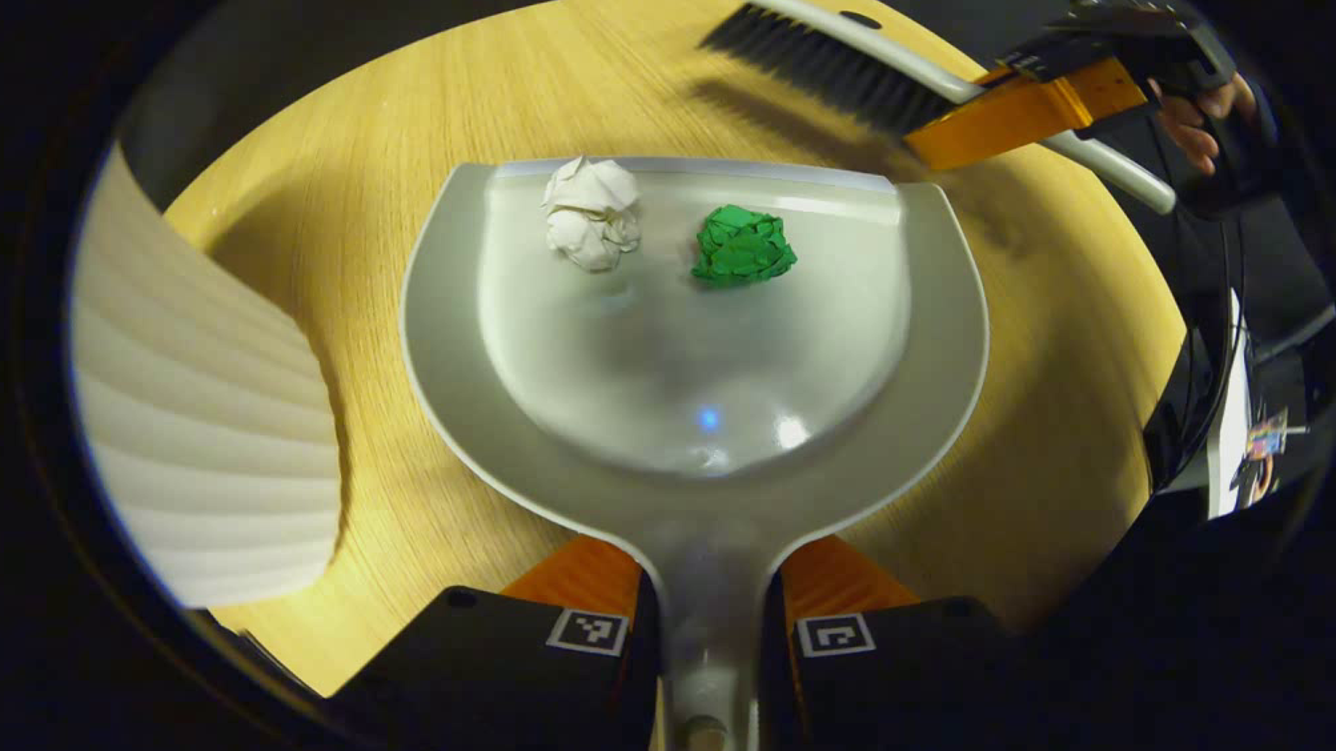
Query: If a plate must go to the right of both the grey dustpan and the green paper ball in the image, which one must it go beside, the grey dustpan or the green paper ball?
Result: the green paper ball
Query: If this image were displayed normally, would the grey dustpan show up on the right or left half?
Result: left
